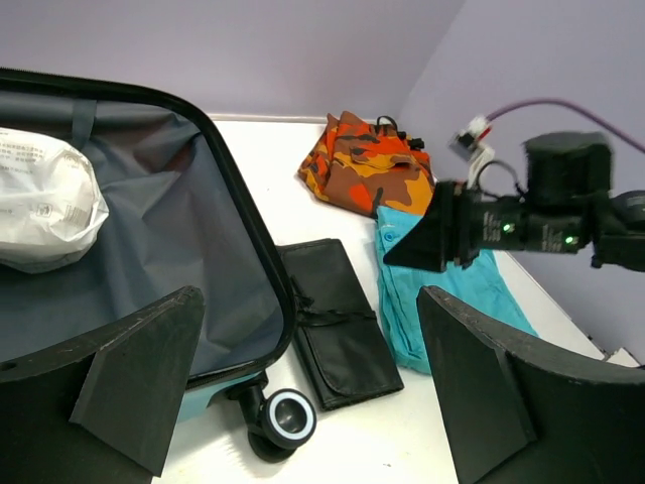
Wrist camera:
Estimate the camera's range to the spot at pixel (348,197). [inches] The camera is 27.3 inches from the spot at pixel (348,197).
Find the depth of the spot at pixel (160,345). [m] It's roughly 0.112 metres from the lens.
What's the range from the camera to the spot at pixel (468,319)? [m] 0.104 metres or so.
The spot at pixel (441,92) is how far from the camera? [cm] Depth: 95.9 centimetres.
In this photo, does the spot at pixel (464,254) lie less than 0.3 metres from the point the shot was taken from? nope
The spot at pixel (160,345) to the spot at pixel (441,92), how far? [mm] My estimate is 998 millimetres.
